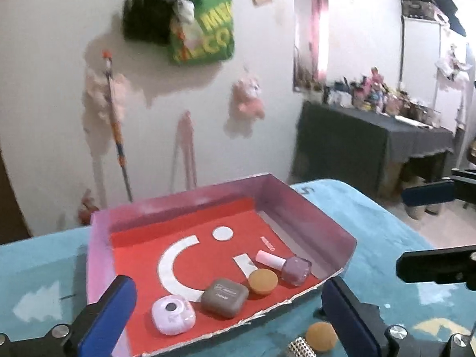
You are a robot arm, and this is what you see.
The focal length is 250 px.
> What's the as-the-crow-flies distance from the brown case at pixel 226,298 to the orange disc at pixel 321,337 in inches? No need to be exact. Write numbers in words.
five inches
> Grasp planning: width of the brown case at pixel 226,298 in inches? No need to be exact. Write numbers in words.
two inches
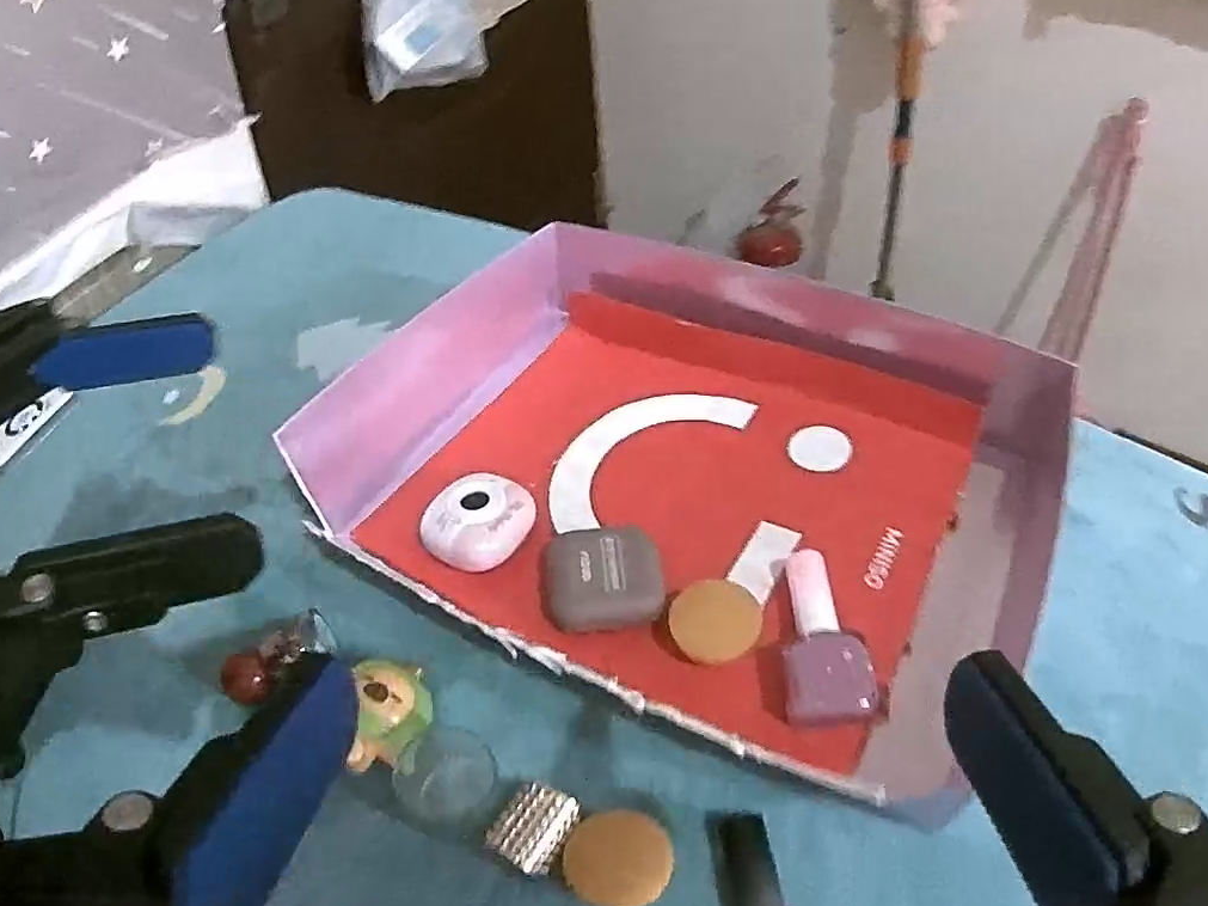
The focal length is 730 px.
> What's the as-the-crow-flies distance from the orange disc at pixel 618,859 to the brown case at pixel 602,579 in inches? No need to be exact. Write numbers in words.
five inches
